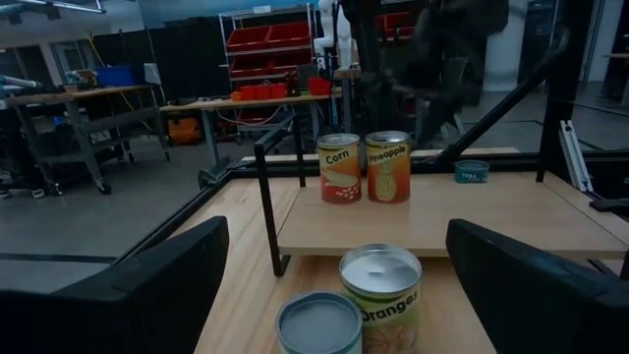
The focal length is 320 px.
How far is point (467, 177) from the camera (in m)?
0.638
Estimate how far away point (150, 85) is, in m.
3.644
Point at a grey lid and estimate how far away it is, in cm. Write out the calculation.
Position in the image: (380, 268)
Edge pixels: (340, 269), (421, 269)
Span in the image = 421 - 340 = 81 px
Physical span ~ 6.7 cm
Depth = focal length * physical span / span in the image = 320 * 6.7 / 81 = 26.5 cm
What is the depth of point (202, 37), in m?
3.862
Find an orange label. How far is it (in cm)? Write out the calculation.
Position in the image: (339, 162)
Edge pixels: (320, 176), (360, 173)
Span in the image = sqrt((360 - 320)**2 + (176 - 173)**2) = 40 px
Physical span ~ 6.3 cm
Depth = focal length * physical span / span in the image = 320 * 6.3 / 40 = 50.4 cm
